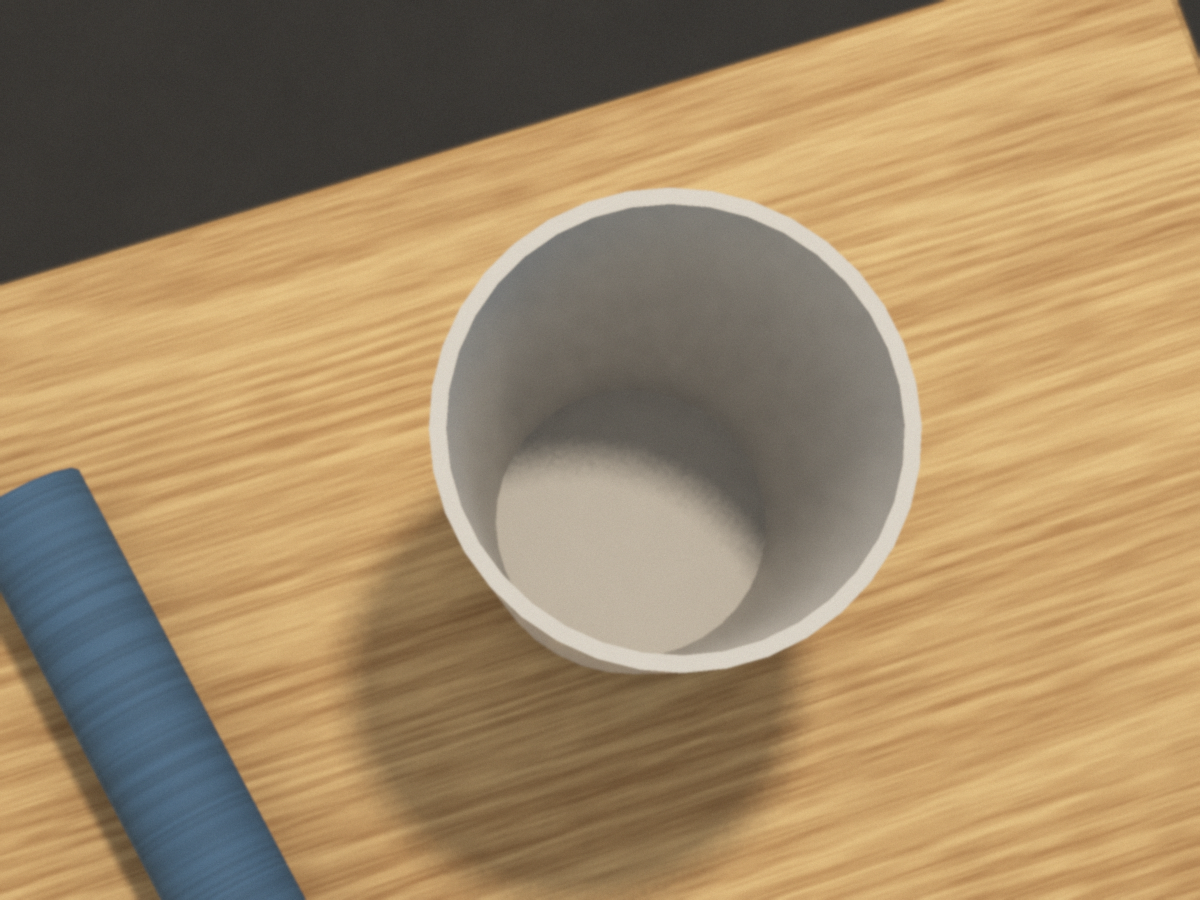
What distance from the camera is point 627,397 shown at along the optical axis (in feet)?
2.386

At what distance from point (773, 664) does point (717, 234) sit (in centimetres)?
11.5

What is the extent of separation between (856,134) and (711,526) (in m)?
0.091

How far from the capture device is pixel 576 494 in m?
0.723

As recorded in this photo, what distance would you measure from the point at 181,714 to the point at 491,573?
9.9 centimetres

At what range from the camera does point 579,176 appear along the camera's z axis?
740mm

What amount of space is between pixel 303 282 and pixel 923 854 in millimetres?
173

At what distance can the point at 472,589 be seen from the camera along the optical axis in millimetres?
721

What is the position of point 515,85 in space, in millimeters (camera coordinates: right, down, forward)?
(-41, -176, 1704)

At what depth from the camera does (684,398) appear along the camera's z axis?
72.6cm

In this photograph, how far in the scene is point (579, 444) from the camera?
0.725 metres

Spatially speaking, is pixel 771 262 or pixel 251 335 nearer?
pixel 771 262

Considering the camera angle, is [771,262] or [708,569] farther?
[708,569]

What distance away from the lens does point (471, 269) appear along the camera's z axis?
2.409 ft

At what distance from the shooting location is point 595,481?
0.723m

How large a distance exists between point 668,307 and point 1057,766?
12.9cm

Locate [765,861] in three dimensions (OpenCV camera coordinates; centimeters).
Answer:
(3.4, 8.3, 71.5)

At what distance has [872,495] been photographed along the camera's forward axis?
25.36 inches

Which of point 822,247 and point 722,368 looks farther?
point 722,368

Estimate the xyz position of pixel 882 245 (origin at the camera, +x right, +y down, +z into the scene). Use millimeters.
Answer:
(59, -43, 742)

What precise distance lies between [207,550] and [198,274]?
0.058 m
